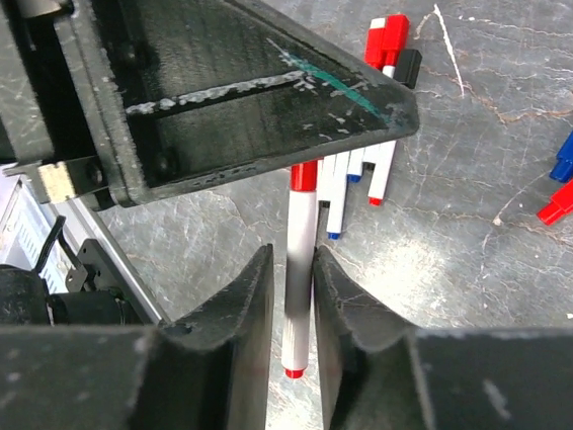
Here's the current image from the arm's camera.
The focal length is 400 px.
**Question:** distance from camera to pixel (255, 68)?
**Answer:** About 10.8 cm.

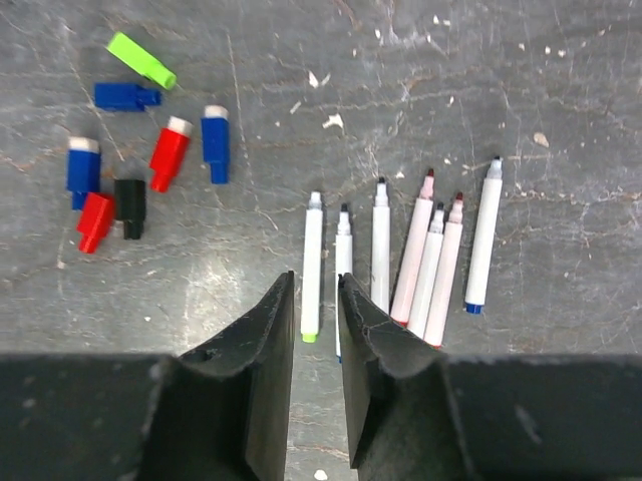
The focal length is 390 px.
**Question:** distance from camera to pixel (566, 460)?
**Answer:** About 3.0 cm.

